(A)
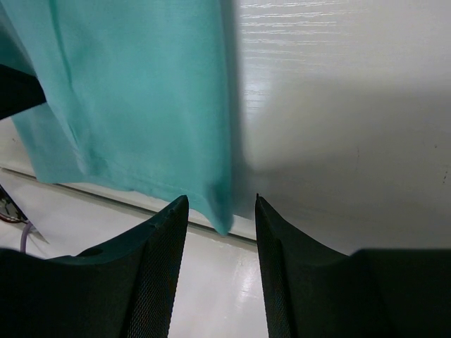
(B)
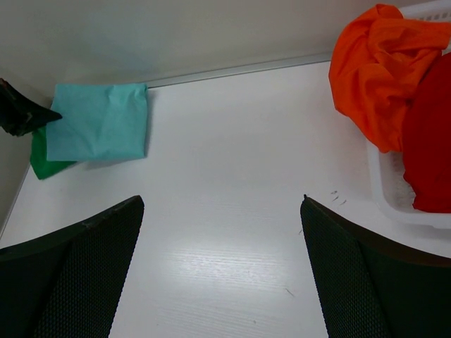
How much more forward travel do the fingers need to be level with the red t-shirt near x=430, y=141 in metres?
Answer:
I'd say 0.184 metres.
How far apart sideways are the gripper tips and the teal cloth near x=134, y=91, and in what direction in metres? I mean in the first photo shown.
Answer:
Close to 0.048 metres left.
